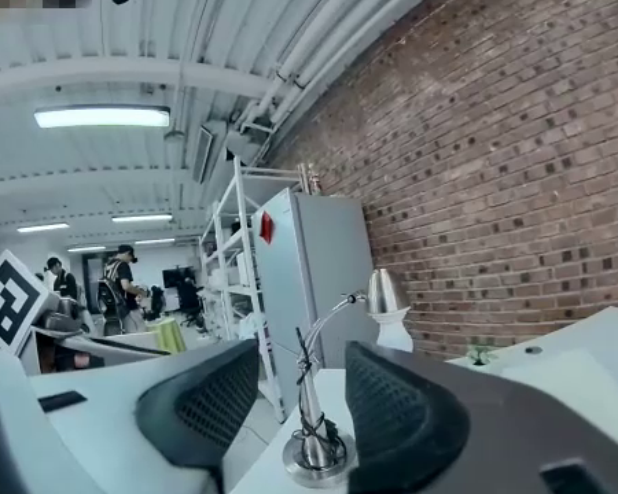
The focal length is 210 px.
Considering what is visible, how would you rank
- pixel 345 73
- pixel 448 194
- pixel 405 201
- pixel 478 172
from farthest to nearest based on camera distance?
pixel 345 73, pixel 405 201, pixel 448 194, pixel 478 172

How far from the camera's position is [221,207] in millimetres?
1986

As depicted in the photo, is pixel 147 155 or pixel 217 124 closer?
pixel 217 124

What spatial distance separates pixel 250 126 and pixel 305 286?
1.723 m

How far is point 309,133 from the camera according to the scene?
176.5 centimetres

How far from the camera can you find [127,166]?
2.344 m

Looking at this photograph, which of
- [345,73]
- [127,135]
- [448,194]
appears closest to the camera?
[448,194]

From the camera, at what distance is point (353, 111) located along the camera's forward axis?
1.335m

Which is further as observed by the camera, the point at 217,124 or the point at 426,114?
the point at 217,124

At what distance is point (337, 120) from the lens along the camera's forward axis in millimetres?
1472

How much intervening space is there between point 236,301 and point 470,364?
7.624ft

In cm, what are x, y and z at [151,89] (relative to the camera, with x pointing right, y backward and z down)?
(-144.9, -132.8, -146.5)

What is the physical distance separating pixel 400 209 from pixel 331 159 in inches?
28.47

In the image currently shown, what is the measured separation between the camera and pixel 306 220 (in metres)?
1.029

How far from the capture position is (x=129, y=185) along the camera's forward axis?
284.2 cm

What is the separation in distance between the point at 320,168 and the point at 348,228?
2.493 ft

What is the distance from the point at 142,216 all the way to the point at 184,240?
1221mm

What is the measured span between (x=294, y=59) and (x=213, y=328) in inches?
143.17

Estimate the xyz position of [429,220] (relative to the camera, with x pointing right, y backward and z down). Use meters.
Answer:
(0.649, -1.034, -0.140)

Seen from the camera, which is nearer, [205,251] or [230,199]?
[230,199]

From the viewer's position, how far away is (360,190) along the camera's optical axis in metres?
1.391

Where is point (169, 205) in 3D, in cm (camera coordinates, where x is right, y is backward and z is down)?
(-308.3, -397.9, -91.8)

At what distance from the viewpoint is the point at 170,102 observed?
5.103ft
